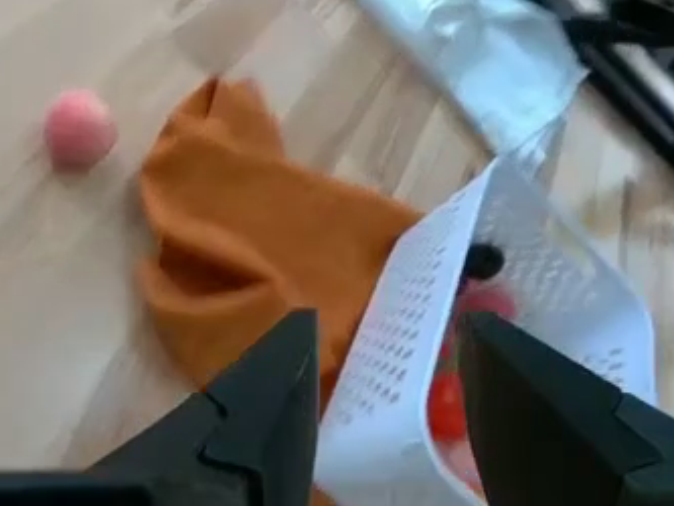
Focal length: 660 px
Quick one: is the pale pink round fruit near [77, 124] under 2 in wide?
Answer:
Yes.
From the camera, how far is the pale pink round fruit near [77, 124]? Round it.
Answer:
Close to 12 in.
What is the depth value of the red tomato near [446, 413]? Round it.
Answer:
The camera is 13 in from the red tomato near [446, 413].
